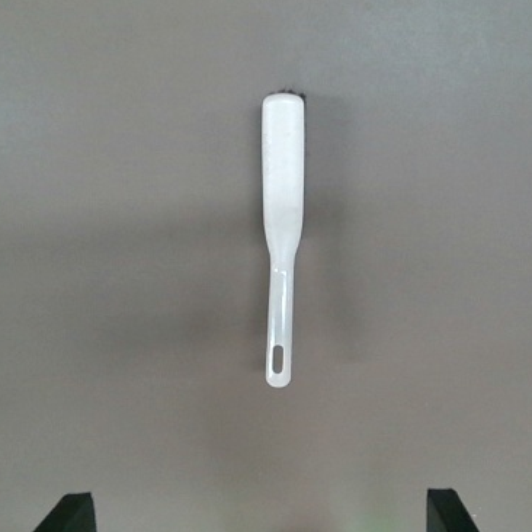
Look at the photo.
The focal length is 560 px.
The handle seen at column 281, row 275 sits 41.1cm from the gripper's fingertips.
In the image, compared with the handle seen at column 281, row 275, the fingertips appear lower.
